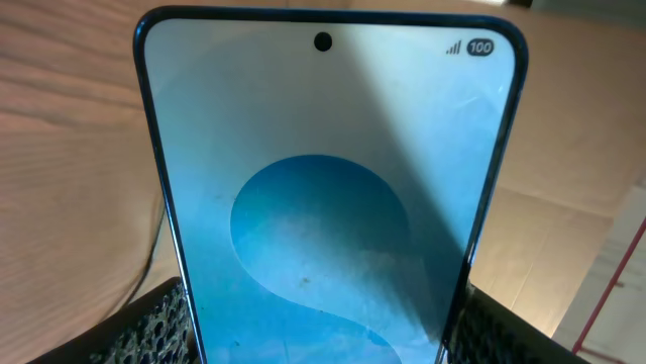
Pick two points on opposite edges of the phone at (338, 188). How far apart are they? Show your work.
True size ≈ 7.8 cm
Opposite edges: (162, 183), (491, 193)
Apparent size = √((491 − 162)² + (193 − 183)²) = 329 px
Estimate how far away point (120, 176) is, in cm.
28.0
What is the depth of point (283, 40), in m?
0.065
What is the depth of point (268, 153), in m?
0.075
